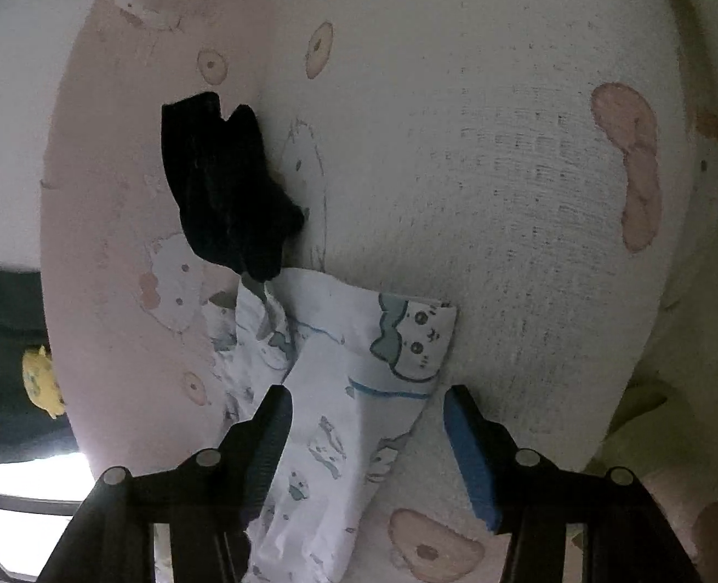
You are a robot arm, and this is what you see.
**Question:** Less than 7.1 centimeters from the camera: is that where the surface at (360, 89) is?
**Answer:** No.

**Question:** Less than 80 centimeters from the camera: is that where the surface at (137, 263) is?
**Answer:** Yes.

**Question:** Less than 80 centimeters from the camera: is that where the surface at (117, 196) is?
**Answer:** Yes.

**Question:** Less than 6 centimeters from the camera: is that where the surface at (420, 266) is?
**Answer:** No.

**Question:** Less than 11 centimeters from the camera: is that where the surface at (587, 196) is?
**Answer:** Yes.

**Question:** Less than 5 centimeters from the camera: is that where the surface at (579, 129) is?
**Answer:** No.

